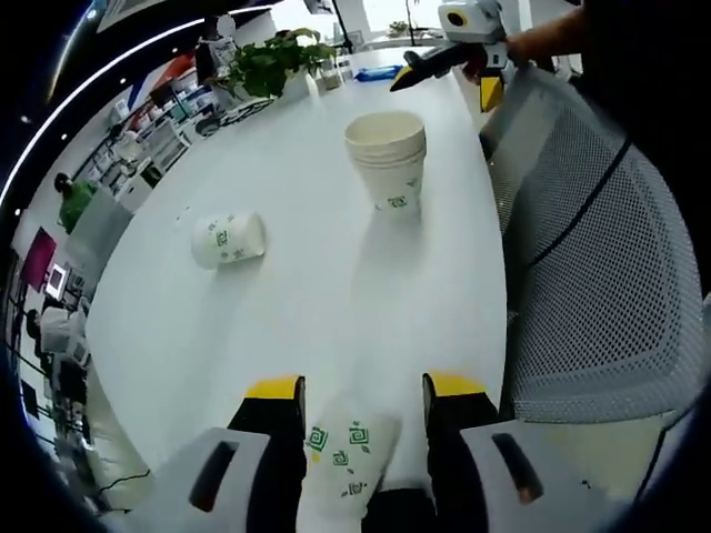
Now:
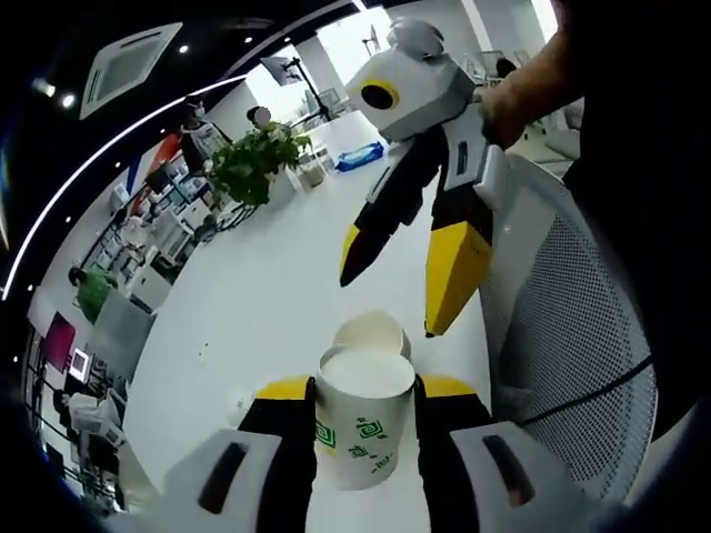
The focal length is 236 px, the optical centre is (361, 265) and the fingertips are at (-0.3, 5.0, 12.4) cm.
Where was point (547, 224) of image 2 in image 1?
[554, 117]
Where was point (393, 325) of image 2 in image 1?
[416, 122]
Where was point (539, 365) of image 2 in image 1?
[542, 217]
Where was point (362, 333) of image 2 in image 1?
[380, 133]
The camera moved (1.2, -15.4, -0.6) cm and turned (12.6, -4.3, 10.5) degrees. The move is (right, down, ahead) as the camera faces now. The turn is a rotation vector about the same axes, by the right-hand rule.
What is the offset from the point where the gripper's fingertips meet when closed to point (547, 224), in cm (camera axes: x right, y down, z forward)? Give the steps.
Same point in image 1: (554, 117)
Lens distortion: too large to triangulate
Estimated depth: about 21.9 cm
Right of the camera: about 22.8 cm
Down from the camera: about -5.0 cm
From the fingertips = (right, down, depth) - fingertips = (22.8, -5.0, 21.9) - (-0.3, 5.0, 12.4) = (23.1, -10.0, 9.5) cm
If I closed now, would that point be between the fingertips? no
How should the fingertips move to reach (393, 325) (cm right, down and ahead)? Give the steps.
Same point in image 1: (416, 122)
Lens distortion: too large to triangulate
Estimated depth: about 21.1 cm
Right of the camera: about 3.0 cm
Down from the camera: about 5.5 cm
From the fingertips = (right, down, depth) - fingertips = (3.0, 5.5, 21.1) - (-0.3, 5.0, 12.4) = (3.3, 0.5, 8.7) cm
If I closed now, would that point be between the fingertips? no
